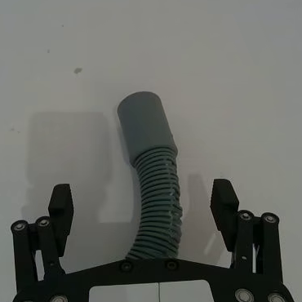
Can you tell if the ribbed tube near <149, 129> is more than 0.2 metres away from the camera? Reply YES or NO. NO
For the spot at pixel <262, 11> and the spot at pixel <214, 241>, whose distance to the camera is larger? The spot at pixel <262, 11> lies farther out.
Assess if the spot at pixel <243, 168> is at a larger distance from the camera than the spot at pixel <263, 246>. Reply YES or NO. YES
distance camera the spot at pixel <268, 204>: Estimated at 0.180 metres.
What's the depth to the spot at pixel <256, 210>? Close to 0.177 metres.
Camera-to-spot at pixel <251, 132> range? The camera is 0.201 metres from the spot at pixel <251, 132>.
